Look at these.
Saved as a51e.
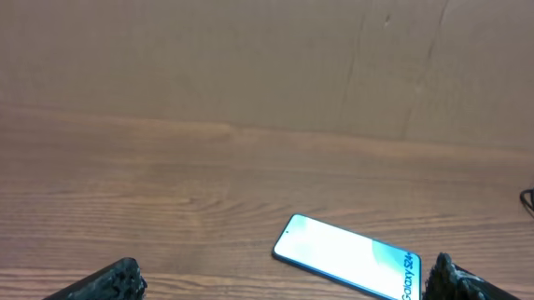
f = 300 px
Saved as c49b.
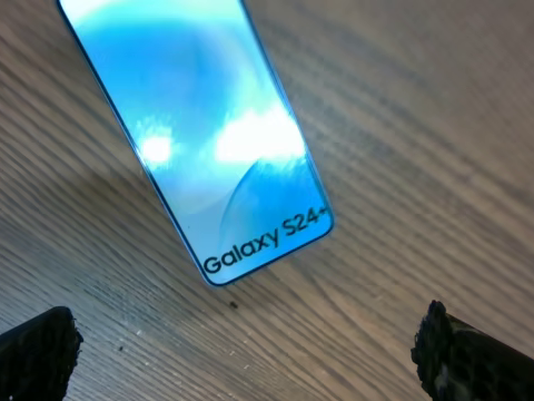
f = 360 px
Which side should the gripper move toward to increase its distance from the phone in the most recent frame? right
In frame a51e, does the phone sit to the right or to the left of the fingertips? right
